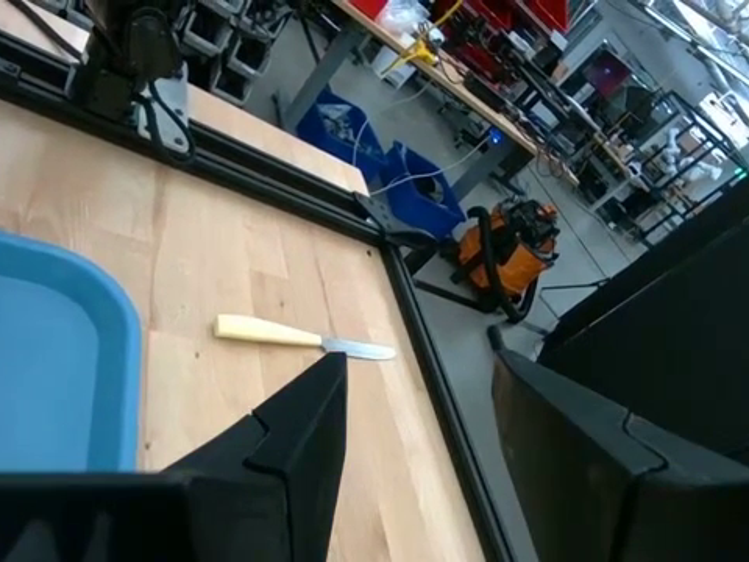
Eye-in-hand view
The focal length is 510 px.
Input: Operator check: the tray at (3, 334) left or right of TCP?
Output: Left
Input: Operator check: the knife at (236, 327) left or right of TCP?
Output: Left
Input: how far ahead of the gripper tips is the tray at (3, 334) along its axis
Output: 179 mm
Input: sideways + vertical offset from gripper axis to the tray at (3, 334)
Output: 235 mm to the left, 82 mm down
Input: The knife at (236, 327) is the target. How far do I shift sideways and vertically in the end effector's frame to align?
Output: 122 mm to the left, 126 mm down
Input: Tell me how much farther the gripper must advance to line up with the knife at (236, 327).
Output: 284 mm
